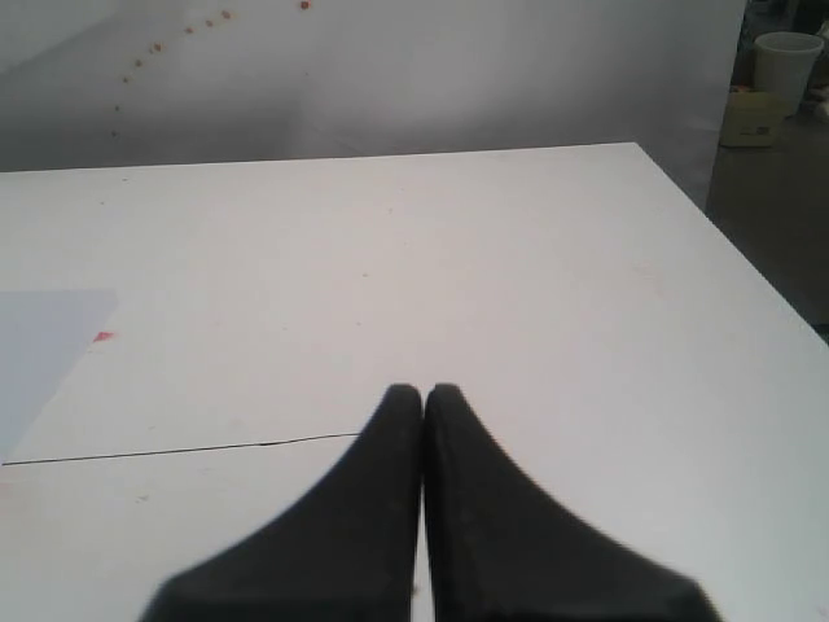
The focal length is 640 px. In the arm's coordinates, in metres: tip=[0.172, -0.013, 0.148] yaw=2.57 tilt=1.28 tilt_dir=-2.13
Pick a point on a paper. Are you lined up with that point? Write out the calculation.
Paper: at (47, 327)
Going straight down, the gripper lands: below the image
Offset right in the image ≈ -0.250 m
Offset up in the image ≈ 0.256 m
Image right, in the arm's axes = (cos(yaw), sin(yaw)) = (cos(2.57), sin(2.57)) = (-0.841, 0.541)
Image up, in the arm's axes = (-sin(yaw), cos(yaw)) = (-0.541, -0.841)
Move = offset right * image right + offset up * image up = -0.250 * (-0.841, 0.541) + 0.256 * (-0.541, -0.841) = (0.072, -0.351) m
New position = tip + move = (0.172, -0.013) + (0.072, -0.351) = (0.244, -0.364) m
Distance to move = sqrt(0.072^2 + (-0.351)^2) = 0.358 m
Lined up (within 0.02 m)? 0.358 >= 0.02, so no
